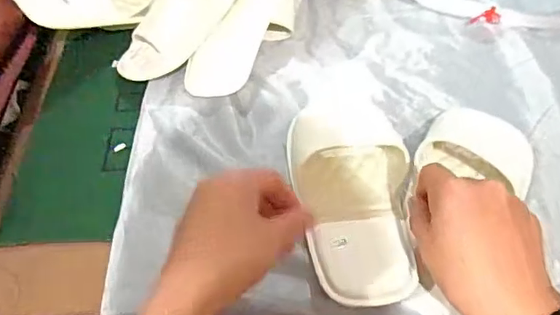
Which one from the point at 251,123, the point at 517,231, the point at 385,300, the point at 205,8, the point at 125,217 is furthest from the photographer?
the point at 205,8

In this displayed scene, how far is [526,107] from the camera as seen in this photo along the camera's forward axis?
0.57 meters

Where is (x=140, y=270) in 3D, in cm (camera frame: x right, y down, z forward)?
(-11.5, 9.3, 44.5)

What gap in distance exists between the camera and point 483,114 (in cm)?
56.0

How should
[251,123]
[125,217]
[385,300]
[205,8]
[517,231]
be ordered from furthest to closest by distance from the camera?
[205,8] → [251,123] → [125,217] → [385,300] → [517,231]

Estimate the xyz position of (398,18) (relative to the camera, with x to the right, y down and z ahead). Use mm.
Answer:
(150, -176, 699)

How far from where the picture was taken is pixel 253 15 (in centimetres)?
60.8

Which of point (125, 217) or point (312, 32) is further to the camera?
point (312, 32)

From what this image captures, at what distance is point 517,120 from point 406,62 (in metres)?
0.14

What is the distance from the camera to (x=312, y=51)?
645mm

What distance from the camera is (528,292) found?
33.4cm

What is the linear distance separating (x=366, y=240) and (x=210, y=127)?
0.20 meters

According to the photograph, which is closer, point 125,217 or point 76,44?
point 125,217

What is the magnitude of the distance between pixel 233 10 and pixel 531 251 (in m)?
0.40

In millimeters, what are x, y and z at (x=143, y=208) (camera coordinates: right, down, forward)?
(-120, 45, 477)

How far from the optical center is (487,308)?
338mm

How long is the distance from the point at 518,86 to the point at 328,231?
0.29m

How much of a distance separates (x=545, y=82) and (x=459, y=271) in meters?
0.34

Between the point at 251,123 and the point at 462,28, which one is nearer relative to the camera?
the point at 251,123

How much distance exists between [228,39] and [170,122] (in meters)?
0.12

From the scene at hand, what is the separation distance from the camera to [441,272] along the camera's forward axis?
0.37 meters

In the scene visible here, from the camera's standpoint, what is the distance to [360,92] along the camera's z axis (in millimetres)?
600

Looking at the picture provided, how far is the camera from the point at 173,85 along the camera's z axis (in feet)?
1.94
